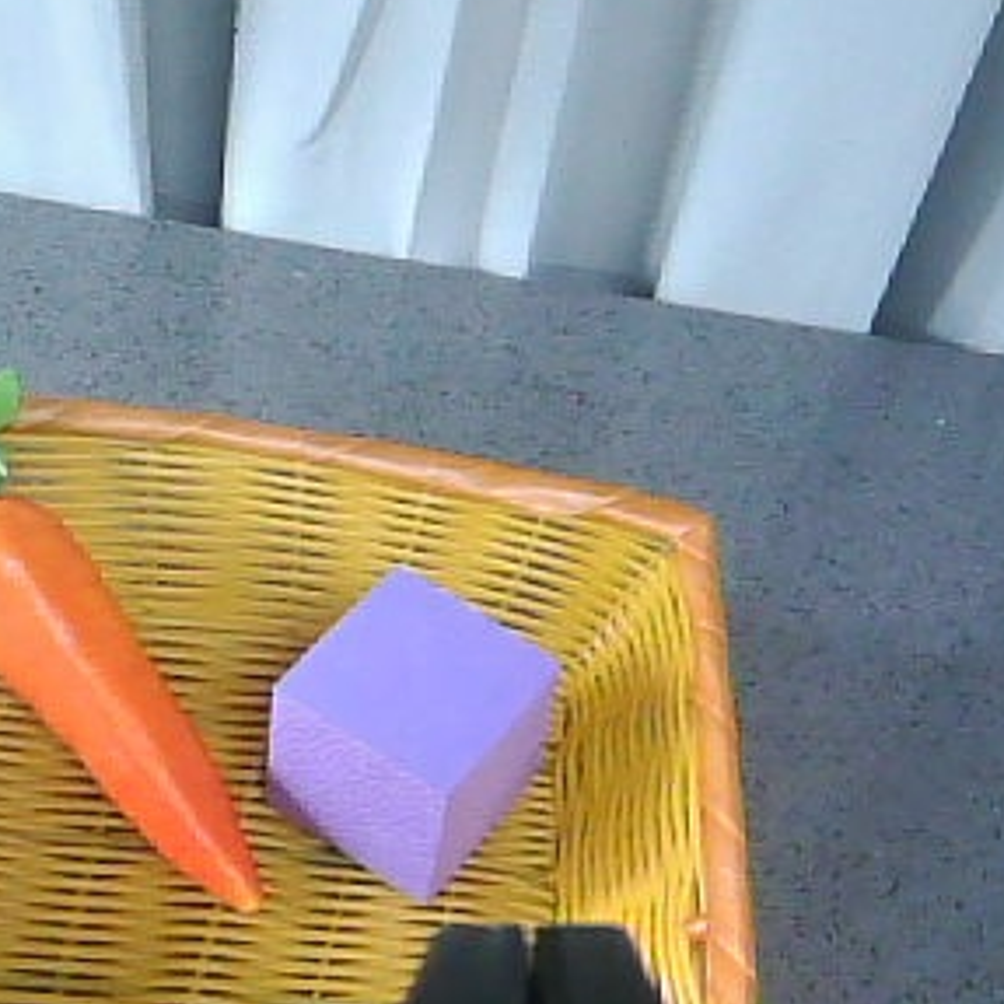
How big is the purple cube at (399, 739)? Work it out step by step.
Actual size: about 7.9 cm
Endpoints: (333, 840), (484, 612)
Size in the image = sqrt((484 - 333)^2 + (840 - 612)^2) = 273 px
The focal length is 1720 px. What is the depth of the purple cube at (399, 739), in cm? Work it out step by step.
Depth = focal length * actual size / size in the image = 1720 * 7.9 / 273 = 49.8 cm
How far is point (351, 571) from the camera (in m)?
0.552
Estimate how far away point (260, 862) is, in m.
0.507
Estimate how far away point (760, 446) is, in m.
0.684
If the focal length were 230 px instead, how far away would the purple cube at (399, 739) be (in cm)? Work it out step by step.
Depth = focal length * actual size / size in the image = 230 * 7.9 / 273 = 6.7 cm
